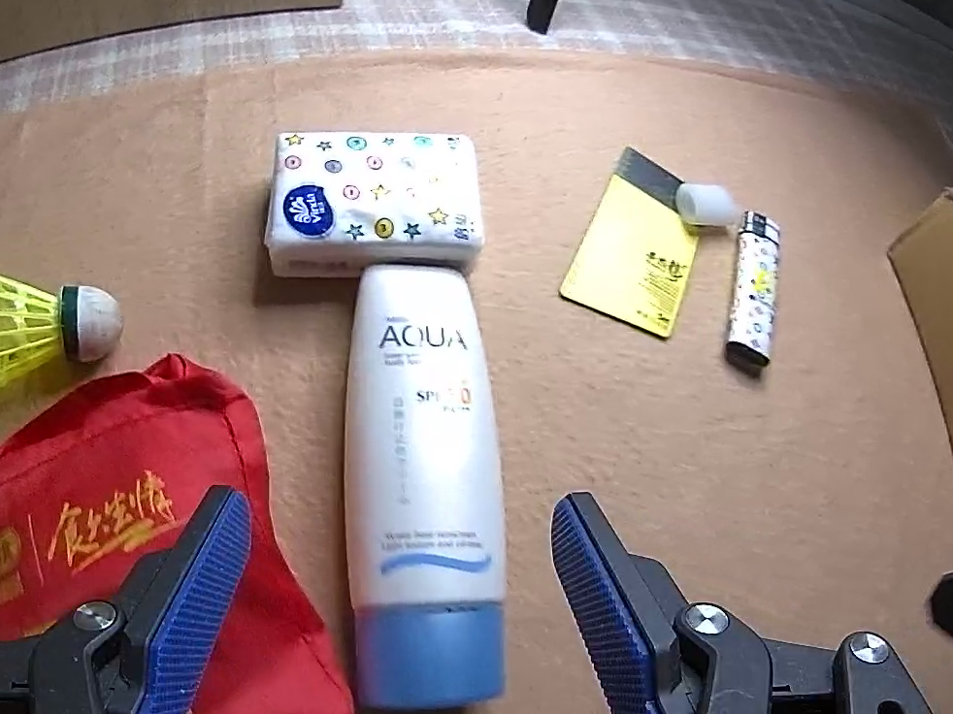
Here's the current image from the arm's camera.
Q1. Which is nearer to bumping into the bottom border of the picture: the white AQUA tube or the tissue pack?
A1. the white AQUA tube

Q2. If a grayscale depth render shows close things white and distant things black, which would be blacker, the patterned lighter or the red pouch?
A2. the patterned lighter

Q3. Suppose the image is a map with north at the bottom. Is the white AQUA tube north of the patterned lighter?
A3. yes

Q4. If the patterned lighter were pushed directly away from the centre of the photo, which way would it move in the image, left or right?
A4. right

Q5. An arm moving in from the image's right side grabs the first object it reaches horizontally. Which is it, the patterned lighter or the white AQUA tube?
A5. the patterned lighter

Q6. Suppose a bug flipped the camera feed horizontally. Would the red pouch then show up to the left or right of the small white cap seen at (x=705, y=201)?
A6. right

